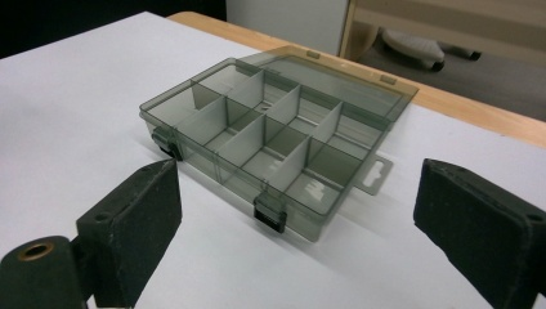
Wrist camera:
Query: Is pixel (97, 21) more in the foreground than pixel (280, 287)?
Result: nope
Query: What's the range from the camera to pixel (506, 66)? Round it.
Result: 174 centimetres
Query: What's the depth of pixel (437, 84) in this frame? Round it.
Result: 156 centimetres
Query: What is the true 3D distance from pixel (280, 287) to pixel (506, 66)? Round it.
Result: 222 centimetres
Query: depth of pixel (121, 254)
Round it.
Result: 6 centimetres
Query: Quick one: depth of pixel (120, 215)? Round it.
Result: 6 centimetres
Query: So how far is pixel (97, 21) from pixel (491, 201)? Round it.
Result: 126 centimetres
